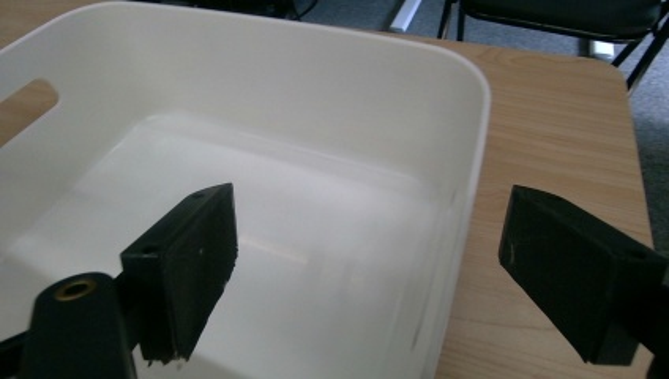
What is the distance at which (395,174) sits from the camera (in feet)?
0.78

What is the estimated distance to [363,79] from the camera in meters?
0.20

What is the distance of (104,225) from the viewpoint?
239 mm

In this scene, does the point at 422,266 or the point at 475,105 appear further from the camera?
the point at 422,266

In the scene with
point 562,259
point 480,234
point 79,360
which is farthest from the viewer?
point 480,234

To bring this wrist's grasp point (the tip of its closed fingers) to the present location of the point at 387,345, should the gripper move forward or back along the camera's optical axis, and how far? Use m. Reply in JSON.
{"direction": "forward", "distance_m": 0.066}

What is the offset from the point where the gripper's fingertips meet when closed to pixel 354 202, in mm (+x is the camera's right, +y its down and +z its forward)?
(5, 0, 118)

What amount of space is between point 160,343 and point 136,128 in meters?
0.28

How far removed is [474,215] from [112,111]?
0.925 ft

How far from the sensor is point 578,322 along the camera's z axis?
71 mm

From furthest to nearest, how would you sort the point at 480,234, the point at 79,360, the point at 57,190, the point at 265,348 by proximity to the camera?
the point at 57,190 > the point at 480,234 > the point at 265,348 > the point at 79,360

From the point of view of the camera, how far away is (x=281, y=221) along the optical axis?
22.8 cm

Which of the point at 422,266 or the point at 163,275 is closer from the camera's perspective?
the point at 163,275

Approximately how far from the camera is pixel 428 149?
0.704 ft

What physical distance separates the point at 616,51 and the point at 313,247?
4.919ft

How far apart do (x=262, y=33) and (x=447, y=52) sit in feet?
0.36

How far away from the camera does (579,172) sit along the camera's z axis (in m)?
0.23

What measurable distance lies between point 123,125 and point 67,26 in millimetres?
81

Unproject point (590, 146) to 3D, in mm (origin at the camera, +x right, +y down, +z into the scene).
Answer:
(186, -32, 245)

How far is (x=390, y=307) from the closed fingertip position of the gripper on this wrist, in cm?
9.8

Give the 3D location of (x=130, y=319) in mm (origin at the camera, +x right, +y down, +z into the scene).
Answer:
(-37, 23, 62)

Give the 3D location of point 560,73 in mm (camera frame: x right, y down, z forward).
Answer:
(197, -101, 294)

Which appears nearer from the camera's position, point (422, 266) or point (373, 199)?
point (422, 266)

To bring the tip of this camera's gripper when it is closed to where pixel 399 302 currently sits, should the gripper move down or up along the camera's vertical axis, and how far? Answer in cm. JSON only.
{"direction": "down", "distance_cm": 5.4}

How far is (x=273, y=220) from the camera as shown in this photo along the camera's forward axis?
0.23 m

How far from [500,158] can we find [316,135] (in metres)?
0.13

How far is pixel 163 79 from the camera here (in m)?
0.27
